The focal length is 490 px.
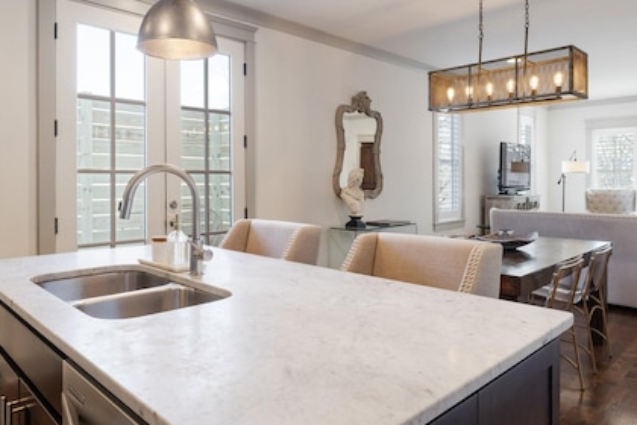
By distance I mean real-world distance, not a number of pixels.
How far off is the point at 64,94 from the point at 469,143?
5.59 m

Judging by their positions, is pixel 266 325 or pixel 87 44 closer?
pixel 266 325

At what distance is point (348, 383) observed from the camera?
78cm

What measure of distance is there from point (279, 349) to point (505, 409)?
1.46ft

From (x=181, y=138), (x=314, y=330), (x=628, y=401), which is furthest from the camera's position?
(x=181, y=138)

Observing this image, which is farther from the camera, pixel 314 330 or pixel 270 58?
pixel 270 58

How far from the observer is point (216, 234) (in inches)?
152

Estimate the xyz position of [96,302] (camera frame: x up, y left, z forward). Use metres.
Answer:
(-0.27, 0.67, 1.42)

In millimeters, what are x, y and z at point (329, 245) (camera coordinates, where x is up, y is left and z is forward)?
(-331, -108, 4890)

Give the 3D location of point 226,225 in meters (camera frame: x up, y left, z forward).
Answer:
(-0.11, 0.76, 3.94)

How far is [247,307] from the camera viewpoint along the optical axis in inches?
48.8

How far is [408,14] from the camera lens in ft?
14.2

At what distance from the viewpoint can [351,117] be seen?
5072 mm

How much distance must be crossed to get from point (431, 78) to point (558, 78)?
101cm

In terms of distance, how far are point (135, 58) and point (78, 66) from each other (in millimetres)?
416

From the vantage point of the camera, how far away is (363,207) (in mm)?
5123

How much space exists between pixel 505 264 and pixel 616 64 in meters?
4.94

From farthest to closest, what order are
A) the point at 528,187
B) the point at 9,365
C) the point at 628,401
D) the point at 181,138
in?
the point at 528,187
the point at 181,138
the point at 628,401
the point at 9,365

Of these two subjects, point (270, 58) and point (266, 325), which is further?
point (270, 58)

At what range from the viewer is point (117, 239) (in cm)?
330

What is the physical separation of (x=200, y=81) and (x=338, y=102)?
1630 mm

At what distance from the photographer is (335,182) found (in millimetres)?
4908

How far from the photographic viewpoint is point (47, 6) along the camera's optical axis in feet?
9.70
